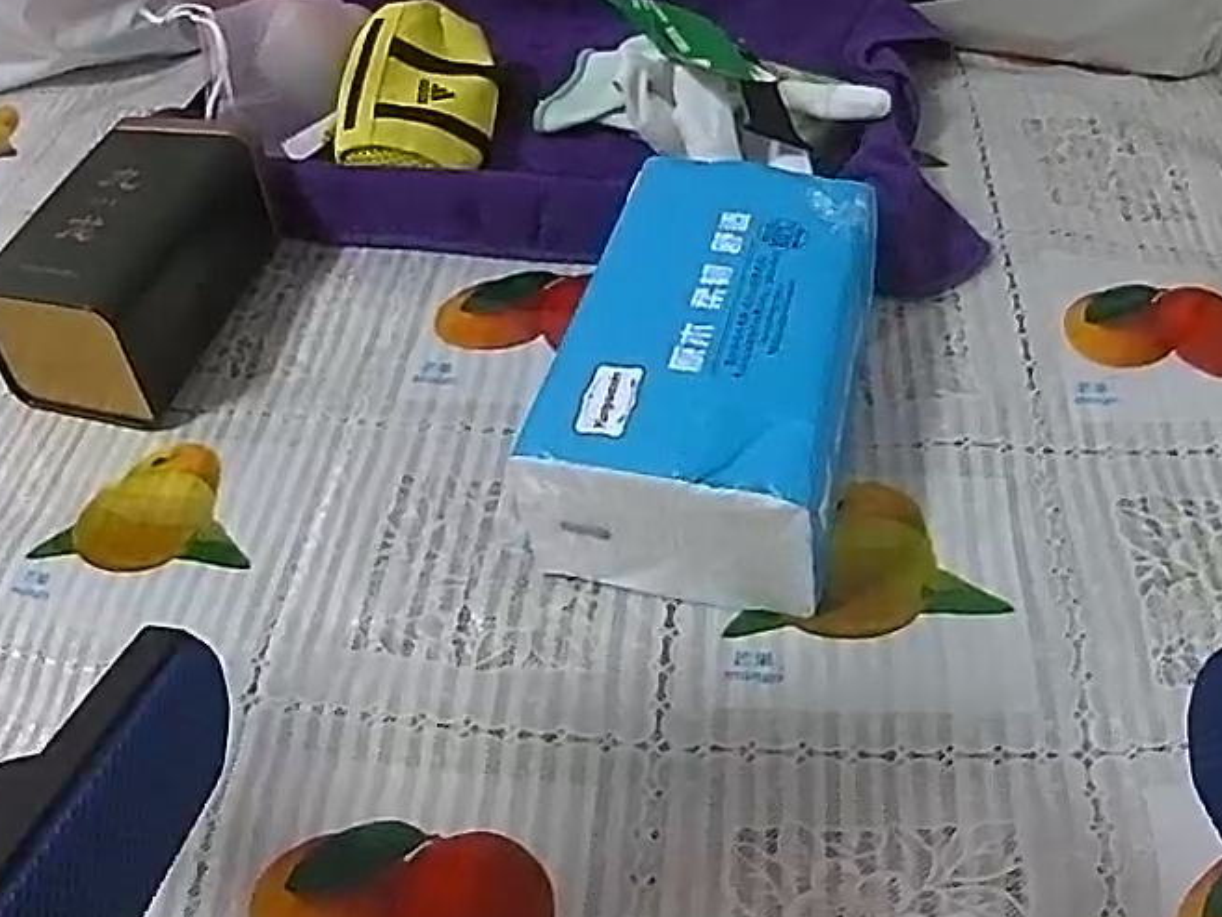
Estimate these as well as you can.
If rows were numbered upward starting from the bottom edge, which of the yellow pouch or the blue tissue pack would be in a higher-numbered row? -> the yellow pouch
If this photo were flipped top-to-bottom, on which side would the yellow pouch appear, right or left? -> left
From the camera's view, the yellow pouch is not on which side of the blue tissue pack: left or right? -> right
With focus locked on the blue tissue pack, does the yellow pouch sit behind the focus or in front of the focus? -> behind the focus
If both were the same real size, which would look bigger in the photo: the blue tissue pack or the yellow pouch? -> the blue tissue pack
